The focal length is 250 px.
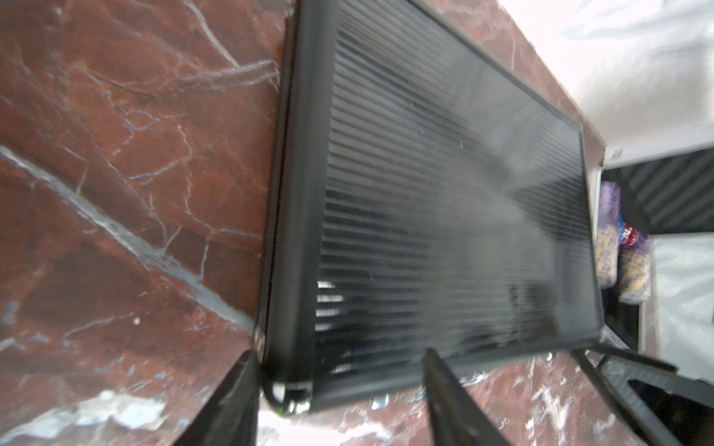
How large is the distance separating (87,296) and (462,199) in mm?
190

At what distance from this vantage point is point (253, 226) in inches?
5.78

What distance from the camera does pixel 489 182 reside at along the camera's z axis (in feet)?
0.54

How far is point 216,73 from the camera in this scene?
0.477 feet

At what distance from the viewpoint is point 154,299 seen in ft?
0.40

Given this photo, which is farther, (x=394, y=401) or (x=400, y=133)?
(x=394, y=401)

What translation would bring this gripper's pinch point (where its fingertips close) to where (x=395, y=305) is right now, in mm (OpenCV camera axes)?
(18, -15, 18)

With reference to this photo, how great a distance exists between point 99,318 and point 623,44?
0.64 meters

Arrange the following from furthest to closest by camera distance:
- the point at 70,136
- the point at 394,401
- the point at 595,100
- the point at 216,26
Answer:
the point at 595,100, the point at 394,401, the point at 216,26, the point at 70,136

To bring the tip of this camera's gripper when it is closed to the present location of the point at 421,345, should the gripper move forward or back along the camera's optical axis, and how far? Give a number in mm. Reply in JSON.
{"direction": "forward", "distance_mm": 23}

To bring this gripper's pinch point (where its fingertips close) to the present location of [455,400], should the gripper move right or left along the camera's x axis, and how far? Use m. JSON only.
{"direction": "right", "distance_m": 0.028}

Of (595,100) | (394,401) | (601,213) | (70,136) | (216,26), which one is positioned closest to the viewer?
(70,136)

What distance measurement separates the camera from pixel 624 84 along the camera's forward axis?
1.371 feet

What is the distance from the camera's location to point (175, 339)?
123mm

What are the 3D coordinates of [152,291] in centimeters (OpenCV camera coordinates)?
(-9.8, 3.1, 12.1)

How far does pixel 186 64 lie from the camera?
13.8 centimetres

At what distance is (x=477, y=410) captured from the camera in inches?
2.62

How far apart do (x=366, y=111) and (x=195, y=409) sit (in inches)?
6.33

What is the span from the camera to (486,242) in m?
0.15

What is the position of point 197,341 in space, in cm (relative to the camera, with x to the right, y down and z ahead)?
(-8.1, 5.7, 12.7)

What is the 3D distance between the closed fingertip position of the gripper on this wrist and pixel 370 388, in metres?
0.02

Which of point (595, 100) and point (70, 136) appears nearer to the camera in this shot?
point (70, 136)

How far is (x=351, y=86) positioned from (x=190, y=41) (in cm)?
10.1

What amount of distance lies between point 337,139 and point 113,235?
0.11 m

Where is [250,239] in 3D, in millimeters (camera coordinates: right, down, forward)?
(-61, 10, 145)

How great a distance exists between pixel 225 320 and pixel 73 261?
0.07 metres

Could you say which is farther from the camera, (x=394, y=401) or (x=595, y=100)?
(x=595, y=100)
